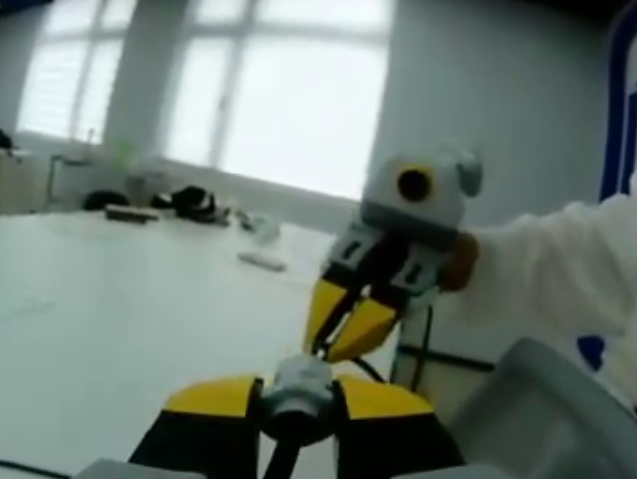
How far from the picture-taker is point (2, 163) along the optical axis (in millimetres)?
2264

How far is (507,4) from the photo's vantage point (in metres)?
2.038

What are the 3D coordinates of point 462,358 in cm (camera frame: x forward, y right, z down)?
(244.1, 100.4, 83.7)

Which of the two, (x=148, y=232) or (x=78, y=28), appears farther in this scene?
(x=78, y=28)

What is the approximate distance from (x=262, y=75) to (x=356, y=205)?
113.1 centimetres

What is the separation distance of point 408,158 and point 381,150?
2.211 metres

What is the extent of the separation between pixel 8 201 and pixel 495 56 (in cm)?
389.0

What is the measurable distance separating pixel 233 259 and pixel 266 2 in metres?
2.193

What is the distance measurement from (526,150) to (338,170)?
1261mm

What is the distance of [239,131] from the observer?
2591 mm

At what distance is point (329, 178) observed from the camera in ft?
8.220

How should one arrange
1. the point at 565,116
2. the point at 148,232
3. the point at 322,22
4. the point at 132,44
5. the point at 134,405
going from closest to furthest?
the point at 134,405 → the point at 148,232 → the point at 565,116 → the point at 322,22 → the point at 132,44

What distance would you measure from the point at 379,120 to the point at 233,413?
96.87 inches

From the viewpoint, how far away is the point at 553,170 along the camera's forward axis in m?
2.133

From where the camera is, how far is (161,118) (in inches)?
106.20

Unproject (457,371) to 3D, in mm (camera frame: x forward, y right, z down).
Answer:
(2420, 963, 920)

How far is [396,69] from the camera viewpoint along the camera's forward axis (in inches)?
90.30

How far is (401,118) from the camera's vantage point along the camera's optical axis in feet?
7.671

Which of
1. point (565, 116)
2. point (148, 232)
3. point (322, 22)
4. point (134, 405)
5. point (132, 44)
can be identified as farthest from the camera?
point (132, 44)

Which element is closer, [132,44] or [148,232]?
[148,232]

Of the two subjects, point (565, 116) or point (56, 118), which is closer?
point (565, 116)

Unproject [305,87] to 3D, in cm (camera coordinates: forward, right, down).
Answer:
(245.5, -7.8, -102.7)

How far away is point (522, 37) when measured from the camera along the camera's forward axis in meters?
2.052
